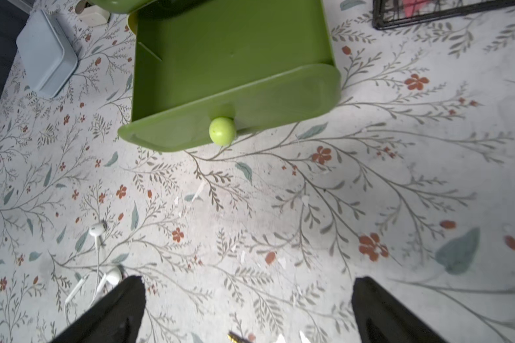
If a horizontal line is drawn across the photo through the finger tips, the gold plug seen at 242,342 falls below it.
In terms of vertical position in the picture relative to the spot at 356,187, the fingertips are further down.
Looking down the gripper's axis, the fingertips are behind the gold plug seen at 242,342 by 4 centimeters.
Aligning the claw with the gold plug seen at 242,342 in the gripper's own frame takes 1 centimeter left and 12 centimeters down.
